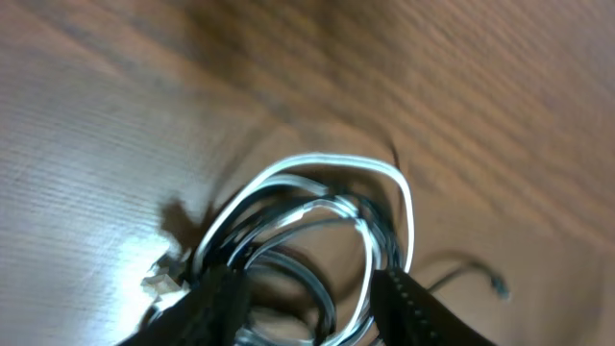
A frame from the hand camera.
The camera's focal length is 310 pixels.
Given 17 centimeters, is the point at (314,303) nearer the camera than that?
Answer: No
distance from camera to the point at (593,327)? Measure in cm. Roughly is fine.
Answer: 38 centimeters
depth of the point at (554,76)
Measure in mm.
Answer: 228 millimeters
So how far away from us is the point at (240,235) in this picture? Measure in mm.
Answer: 177 millimeters
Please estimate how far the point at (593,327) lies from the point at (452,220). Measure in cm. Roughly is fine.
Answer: 32 centimeters
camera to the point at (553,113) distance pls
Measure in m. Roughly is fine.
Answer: 0.24 meters
